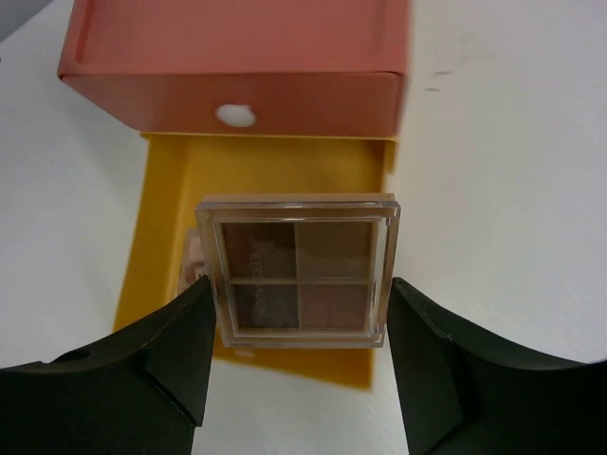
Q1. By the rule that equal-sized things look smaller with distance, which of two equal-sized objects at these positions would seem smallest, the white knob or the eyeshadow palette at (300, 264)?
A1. The white knob.

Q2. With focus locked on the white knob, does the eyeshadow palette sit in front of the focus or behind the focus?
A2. In front of the focus.

